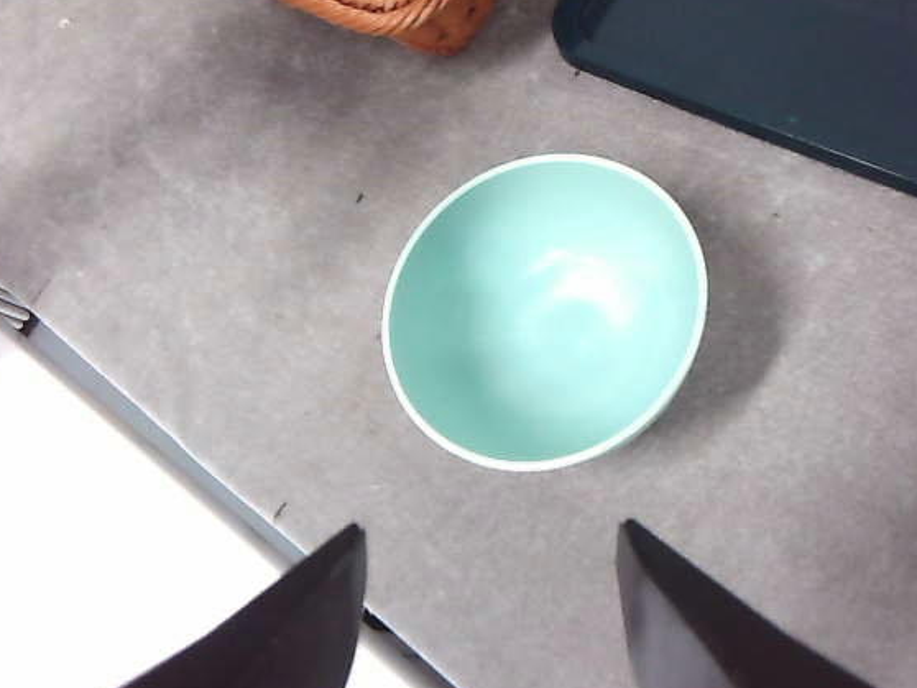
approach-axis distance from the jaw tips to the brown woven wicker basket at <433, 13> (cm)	25.0
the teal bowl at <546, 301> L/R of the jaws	right
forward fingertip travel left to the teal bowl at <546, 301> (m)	0.204
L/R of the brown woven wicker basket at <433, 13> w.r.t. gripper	left
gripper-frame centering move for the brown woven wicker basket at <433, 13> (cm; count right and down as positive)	-2.4, -9.9
